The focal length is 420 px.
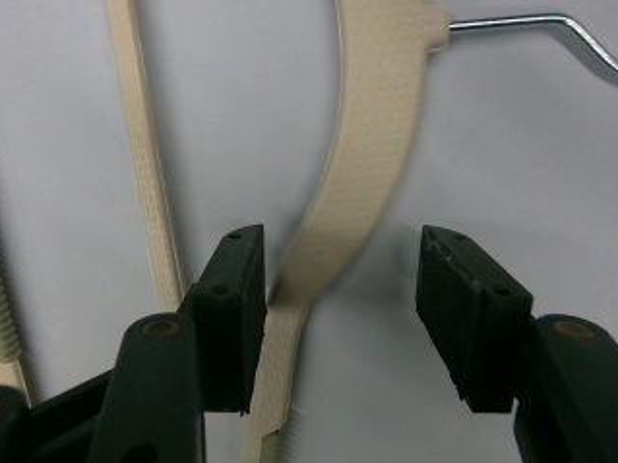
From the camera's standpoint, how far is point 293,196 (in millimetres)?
106

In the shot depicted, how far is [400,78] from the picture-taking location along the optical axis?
0.10 meters

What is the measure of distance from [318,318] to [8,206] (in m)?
0.09

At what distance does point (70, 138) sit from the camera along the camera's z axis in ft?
0.34

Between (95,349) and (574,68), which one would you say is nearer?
(574,68)

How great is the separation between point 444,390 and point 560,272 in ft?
0.15

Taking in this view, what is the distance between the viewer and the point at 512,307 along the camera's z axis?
6.6 centimetres

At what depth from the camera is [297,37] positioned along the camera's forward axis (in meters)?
0.10

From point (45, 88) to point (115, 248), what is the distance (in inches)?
1.67

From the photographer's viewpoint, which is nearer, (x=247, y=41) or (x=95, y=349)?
(x=247, y=41)

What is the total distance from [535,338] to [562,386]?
10 millimetres

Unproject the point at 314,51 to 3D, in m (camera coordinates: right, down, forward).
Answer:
(0.001, -0.042, 0.098)

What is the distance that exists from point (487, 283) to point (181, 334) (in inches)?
1.95

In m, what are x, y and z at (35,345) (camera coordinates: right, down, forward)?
(-0.077, 0.032, 0.117)

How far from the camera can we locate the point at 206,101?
3.98 inches

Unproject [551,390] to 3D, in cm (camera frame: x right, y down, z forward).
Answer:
(3.3, 2.2, 5.7)

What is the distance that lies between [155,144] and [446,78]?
7.2 centimetres

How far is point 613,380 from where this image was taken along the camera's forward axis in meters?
0.05

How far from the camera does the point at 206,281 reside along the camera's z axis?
0.07 metres

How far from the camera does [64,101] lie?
4.01 inches
